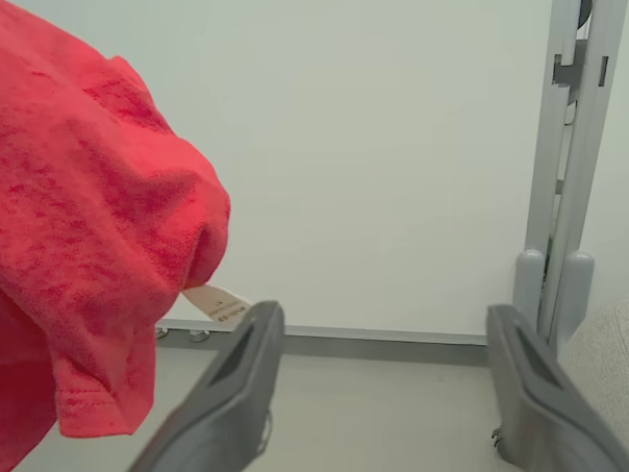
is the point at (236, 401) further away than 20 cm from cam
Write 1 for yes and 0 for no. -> 0
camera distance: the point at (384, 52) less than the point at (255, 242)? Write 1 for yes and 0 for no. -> 1
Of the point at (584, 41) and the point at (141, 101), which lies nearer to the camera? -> the point at (141, 101)
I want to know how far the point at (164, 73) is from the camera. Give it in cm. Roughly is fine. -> 75 cm
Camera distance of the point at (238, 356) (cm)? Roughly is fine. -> 9 cm
